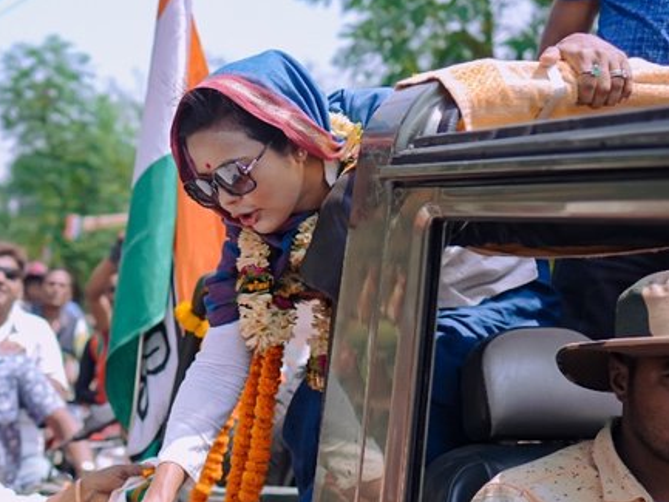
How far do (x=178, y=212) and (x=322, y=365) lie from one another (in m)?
2.23

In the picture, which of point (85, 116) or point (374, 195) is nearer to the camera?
point (374, 195)

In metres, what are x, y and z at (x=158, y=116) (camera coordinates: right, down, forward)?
(-0.73, -0.56, 5.07)

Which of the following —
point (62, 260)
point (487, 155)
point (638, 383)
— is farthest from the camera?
point (62, 260)

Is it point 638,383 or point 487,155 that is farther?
point 638,383

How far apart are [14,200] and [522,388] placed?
33.4m

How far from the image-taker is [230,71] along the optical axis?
3.02 m

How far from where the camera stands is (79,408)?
31.6 ft

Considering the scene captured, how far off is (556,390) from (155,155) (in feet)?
8.20

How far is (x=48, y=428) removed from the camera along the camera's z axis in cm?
653

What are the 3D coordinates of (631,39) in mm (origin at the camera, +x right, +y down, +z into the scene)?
(731, -530, 3313)

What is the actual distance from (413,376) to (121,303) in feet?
9.63

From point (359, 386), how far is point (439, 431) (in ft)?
2.92

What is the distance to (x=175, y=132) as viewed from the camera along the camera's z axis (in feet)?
10.2

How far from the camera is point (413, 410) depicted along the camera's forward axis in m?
2.11

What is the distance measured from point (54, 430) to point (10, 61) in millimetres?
24524

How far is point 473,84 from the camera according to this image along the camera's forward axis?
221 centimetres

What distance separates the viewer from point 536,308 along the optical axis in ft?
11.2

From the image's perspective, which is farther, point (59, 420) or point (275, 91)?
point (59, 420)

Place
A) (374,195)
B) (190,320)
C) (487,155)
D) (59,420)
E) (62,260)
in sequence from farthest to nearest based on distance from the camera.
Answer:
(62,260) → (59,420) → (190,320) → (374,195) → (487,155)

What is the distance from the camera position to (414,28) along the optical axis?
1223 centimetres

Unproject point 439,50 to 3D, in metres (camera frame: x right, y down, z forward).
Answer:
(0.96, -1.91, 12.23)

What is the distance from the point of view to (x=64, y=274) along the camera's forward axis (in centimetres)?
1029
